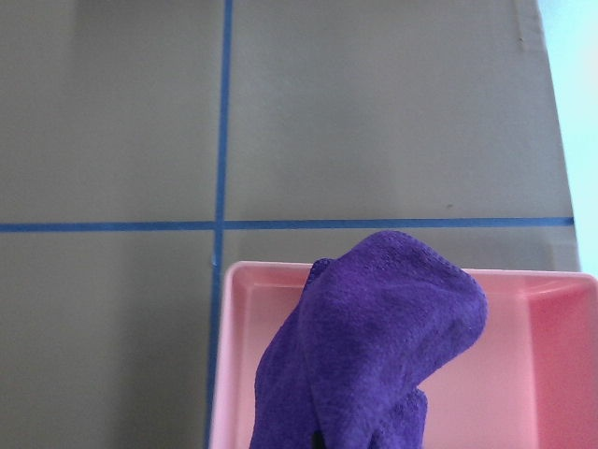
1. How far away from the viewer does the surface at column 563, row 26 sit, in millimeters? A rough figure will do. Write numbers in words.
five hundred forty-one millimetres
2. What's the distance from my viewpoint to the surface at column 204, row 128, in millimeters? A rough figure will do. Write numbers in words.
four hundred ninety-eight millimetres
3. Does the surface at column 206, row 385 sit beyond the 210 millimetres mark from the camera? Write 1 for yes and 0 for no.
1
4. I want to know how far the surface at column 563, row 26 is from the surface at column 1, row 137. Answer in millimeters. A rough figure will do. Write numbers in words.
six hundred ninety-one millimetres
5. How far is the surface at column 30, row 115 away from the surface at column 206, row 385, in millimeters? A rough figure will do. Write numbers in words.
three hundred sixty-six millimetres
